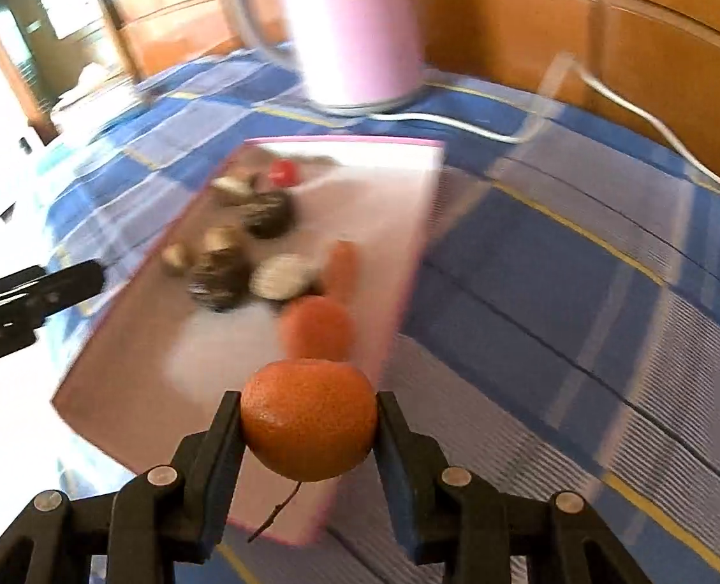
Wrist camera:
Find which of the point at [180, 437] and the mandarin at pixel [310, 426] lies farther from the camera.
The point at [180, 437].
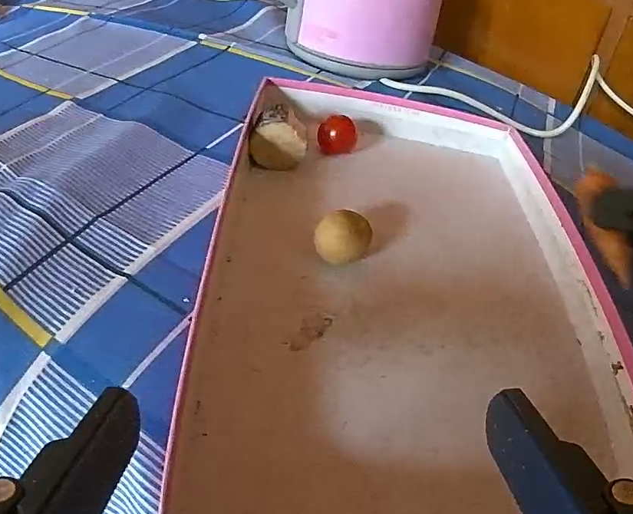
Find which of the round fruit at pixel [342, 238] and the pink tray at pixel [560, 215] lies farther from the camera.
The pink tray.
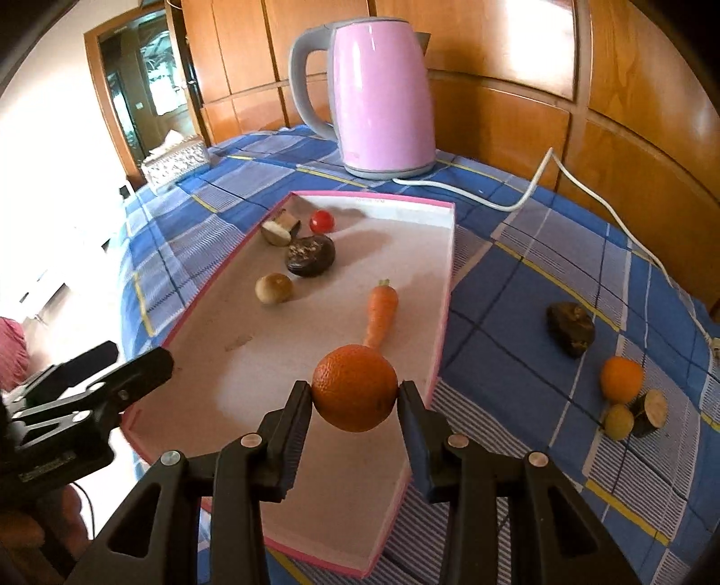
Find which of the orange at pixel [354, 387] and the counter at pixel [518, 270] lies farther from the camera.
The counter.
